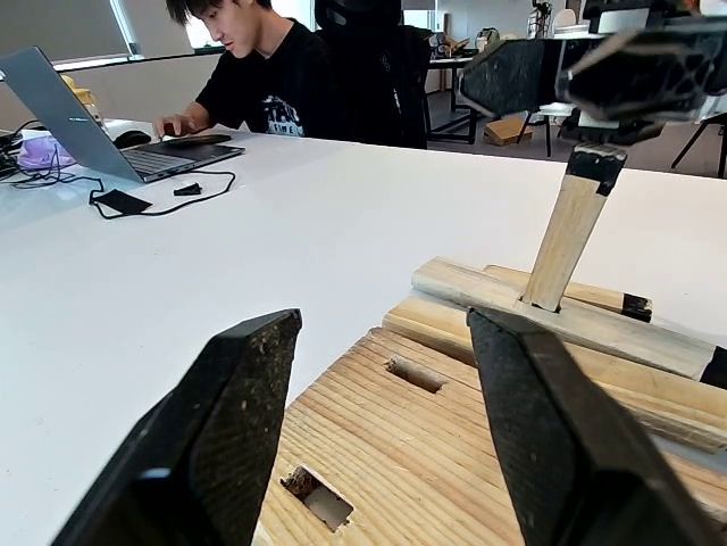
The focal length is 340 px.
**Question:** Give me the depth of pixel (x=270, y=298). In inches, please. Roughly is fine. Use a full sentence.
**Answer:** The distance from the camera to pixel (x=270, y=298) is 13 inches.

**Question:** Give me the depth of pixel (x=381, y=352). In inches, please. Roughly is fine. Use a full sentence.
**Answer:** The distance from the camera to pixel (x=381, y=352) is 9 inches.

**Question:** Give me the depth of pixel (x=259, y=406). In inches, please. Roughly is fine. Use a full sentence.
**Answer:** The distance from the camera to pixel (x=259, y=406) is 3 inches.

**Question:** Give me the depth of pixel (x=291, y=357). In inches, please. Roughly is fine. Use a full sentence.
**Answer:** The distance from the camera to pixel (x=291, y=357) is 4 inches.

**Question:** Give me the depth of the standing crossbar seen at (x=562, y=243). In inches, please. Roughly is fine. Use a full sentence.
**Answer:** The distance from the camera to the standing crossbar seen at (x=562, y=243) is 9 inches.

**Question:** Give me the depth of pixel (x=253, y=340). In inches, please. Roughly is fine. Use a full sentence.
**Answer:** The distance from the camera to pixel (x=253, y=340) is 3 inches.

